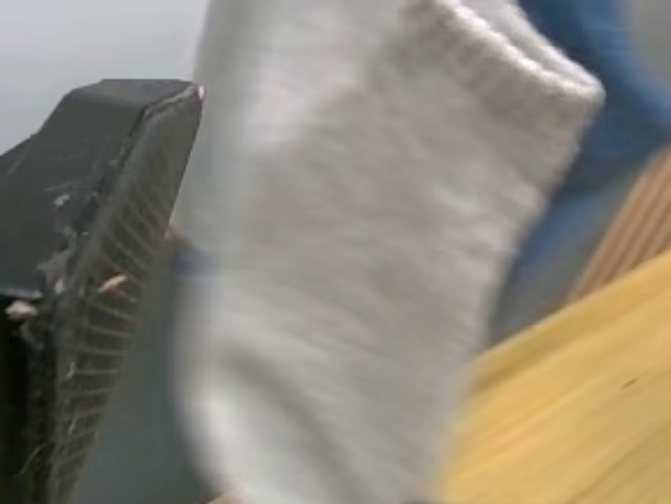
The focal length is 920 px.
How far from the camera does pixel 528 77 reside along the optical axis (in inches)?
6.72

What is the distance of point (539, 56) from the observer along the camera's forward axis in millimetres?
169

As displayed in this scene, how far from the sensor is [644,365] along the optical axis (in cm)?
37.8

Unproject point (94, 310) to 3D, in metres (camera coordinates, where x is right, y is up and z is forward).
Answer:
(-0.018, -0.004, 0.073)

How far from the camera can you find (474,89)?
179 mm

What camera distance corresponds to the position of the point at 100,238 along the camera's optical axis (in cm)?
7.1

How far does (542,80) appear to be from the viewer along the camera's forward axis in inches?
6.63

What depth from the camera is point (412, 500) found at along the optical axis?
254 millimetres

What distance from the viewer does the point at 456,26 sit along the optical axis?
17.3cm

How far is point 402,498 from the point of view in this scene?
10.01 inches

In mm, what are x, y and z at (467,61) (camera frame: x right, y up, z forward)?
(25, 37, 175)

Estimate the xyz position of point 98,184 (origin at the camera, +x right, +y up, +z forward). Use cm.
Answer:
(-1.9, 0.5, 7.5)
